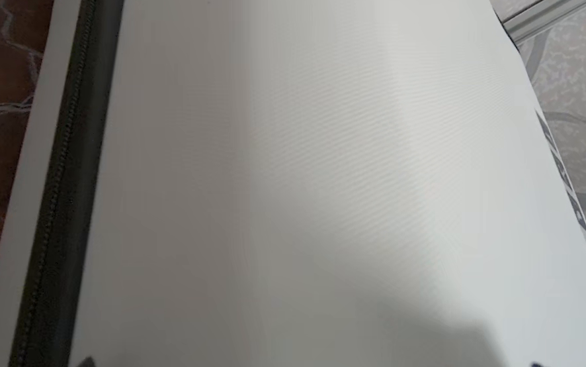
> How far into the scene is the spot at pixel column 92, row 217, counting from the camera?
The spot at pixel column 92, row 217 is at a depth of 123 millimetres.
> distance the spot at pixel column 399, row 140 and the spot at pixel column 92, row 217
Measured point to point, the spot at pixel column 399, row 140 and the spot at pixel column 92, row 217 are 83 millimetres apart.
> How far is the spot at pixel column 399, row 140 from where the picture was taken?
The range from the camera to the spot at pixel column 399, row 140 is 103 millimetres.
